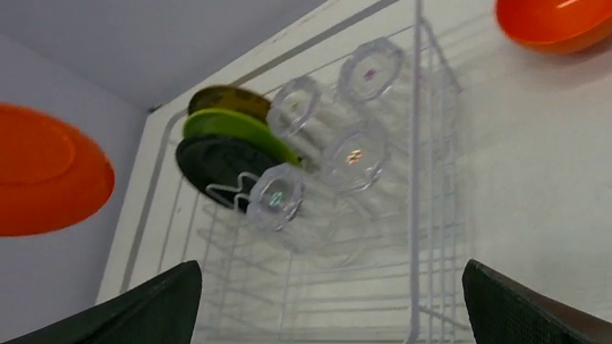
Query: Compared with the left side of the image, does the right side show more or less of the green plate at [212, 120]?
Result: less
Query: If the image is split into two equal columns numbered 0 and 1 from the right, which holds the black plate at [209, 158], column 0 or column 1?
Result: column 1
